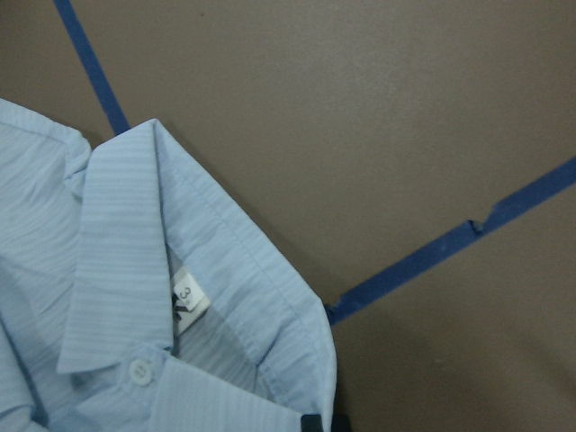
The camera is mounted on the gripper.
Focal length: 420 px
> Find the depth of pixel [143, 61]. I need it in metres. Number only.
0.246
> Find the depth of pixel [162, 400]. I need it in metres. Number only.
0.171
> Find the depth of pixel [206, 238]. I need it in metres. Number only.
0.204
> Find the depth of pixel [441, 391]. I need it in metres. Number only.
0.171
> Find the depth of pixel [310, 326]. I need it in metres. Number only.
0.179
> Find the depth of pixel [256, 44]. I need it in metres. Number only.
0.232
